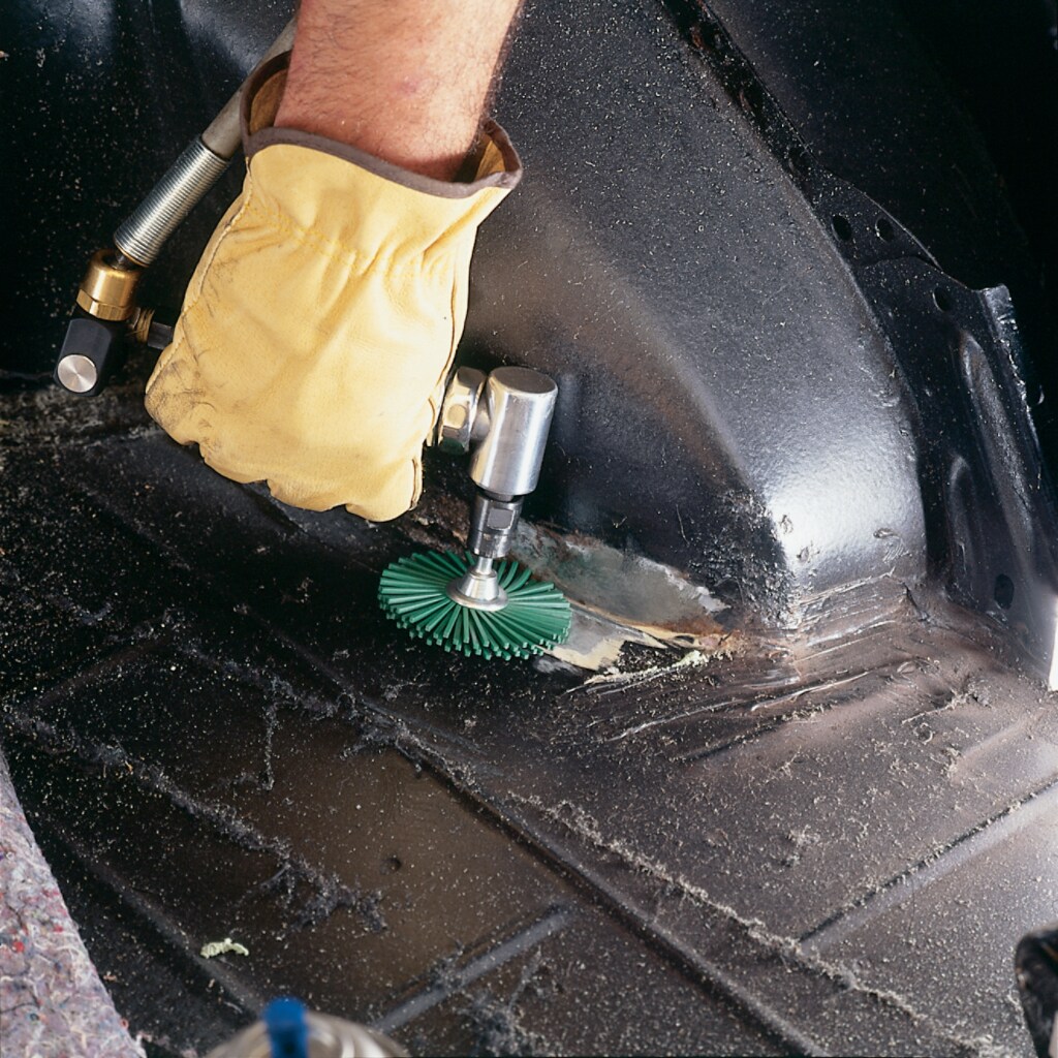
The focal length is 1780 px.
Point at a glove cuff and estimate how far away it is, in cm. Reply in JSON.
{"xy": [268, 134], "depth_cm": 67.7}
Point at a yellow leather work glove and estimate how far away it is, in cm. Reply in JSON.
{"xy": [323, 316], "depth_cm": 69.1}
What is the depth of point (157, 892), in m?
0.623
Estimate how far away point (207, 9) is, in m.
0.803
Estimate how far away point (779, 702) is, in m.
0.747
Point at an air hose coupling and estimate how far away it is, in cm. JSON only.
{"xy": [107, 288], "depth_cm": 75.5}
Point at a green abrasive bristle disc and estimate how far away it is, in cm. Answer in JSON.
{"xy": [464, 623], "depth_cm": 76.3}
